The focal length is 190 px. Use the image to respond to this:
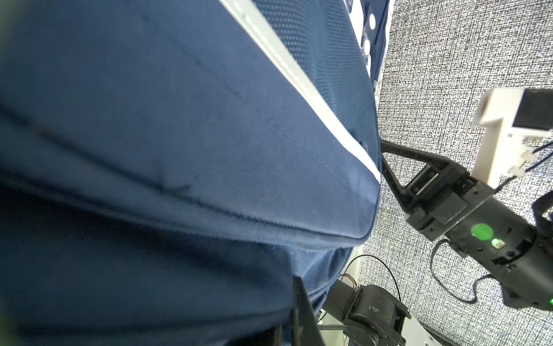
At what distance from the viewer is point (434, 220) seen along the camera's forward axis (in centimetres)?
17.8

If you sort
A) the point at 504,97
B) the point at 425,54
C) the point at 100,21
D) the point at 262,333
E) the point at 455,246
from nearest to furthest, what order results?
the point at 100,21, the point at 262,333, the point at 504,97, the point at 455,246, the point at 425,54

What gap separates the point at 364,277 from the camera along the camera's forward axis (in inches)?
26.77

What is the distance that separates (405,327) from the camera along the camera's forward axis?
30.9 cm

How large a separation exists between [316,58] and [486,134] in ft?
0.65

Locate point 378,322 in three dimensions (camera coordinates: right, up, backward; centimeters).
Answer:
(15.6, -21.9, -30.4)

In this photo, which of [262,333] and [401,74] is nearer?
[262,333]

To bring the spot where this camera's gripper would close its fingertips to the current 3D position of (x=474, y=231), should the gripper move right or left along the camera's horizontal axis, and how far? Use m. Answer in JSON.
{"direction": "right", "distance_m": 0.178}

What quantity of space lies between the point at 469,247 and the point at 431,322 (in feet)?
1.90

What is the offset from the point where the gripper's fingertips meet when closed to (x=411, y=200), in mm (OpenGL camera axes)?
(135, 25, -102)

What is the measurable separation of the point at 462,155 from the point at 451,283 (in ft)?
1.07

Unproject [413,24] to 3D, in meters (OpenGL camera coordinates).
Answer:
(0.329, 0.343, -0.474)

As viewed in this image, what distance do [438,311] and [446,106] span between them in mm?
531

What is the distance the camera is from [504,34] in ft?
1.27

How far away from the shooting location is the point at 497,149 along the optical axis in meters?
0.16

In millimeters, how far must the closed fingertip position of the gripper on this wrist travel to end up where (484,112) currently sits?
224

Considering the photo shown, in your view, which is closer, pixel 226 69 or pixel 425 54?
pixel 226 69

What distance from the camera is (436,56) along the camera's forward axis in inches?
18.06

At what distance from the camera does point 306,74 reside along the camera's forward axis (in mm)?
73

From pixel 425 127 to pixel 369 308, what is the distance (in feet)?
1.42

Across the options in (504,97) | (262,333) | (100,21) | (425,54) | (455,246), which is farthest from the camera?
(425,54)

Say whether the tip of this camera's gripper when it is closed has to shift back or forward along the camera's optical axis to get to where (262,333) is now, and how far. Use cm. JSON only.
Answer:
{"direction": "back", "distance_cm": 3.4}

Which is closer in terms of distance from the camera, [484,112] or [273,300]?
[273,300]

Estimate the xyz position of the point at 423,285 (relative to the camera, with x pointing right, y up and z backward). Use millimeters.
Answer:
(424, -306, -564)

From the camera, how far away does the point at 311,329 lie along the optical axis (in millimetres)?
62

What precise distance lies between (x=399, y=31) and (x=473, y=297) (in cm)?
66.6

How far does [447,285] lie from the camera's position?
0.53 m
